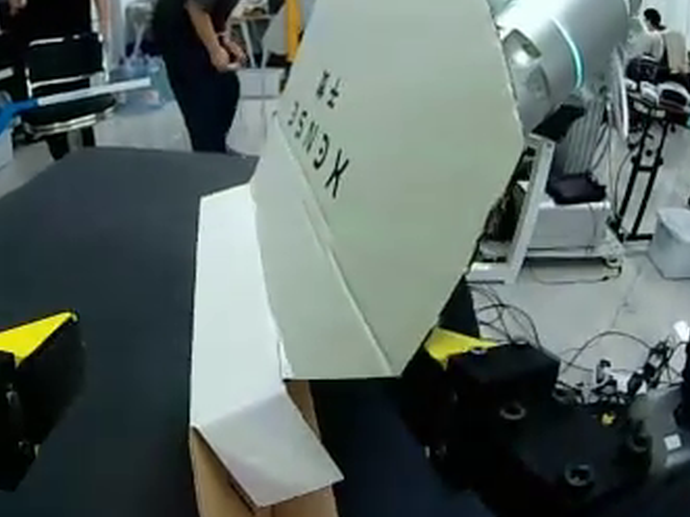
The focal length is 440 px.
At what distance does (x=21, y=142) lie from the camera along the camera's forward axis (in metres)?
2.665

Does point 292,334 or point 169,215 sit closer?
point 292,334

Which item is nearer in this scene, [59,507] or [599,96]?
[59,507]

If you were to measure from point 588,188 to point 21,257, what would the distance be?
1.964 meters

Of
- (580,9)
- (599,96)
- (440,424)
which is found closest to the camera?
(440,424)

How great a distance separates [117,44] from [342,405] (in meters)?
4.713

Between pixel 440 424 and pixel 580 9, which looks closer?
pixel 440 424

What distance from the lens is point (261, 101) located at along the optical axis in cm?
372.4

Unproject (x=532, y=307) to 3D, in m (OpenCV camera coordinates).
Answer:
(0.743, 0.219, 1.625)

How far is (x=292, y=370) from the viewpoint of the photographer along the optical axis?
0.493 ft

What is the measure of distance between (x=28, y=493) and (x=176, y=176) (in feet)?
1.776

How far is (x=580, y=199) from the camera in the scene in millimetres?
1676

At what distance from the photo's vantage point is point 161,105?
350.2cm

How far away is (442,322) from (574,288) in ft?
5.185

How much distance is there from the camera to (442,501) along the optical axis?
0.905 ft

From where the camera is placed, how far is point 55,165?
2.177 feet

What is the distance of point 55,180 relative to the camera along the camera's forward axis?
0.611 metres

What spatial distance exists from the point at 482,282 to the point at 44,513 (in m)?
1.698

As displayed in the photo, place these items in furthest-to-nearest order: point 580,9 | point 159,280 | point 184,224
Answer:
point 184,224 → point 159,280 → point 580,9

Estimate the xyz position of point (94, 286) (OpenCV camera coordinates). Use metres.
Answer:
(-0.263, 0.040, 0.419)

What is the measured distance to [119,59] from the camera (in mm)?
3802

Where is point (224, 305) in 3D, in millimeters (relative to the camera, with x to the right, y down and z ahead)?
(-53, 22, 193)

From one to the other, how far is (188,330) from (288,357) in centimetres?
27.0
